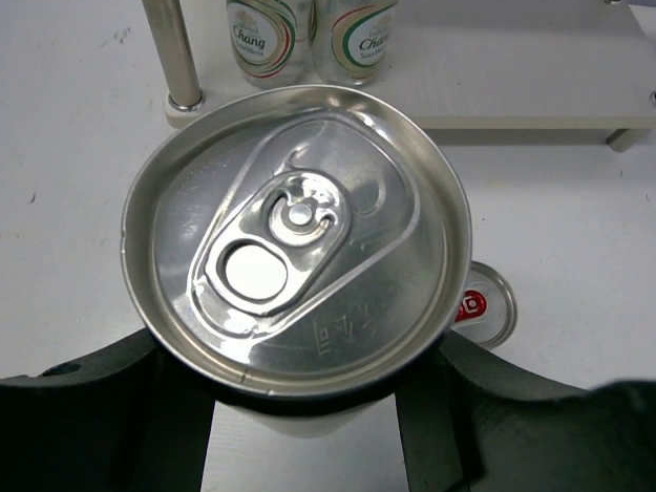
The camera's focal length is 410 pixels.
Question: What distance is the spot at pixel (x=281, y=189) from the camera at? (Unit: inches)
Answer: 4

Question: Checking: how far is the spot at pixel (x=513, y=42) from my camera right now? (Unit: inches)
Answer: 16

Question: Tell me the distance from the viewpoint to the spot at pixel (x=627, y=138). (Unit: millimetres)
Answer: 444

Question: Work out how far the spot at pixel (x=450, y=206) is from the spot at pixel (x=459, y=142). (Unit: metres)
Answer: 0.36

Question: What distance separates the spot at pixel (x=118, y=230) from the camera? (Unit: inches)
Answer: 14

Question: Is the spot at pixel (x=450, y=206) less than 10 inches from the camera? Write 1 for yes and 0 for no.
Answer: 1

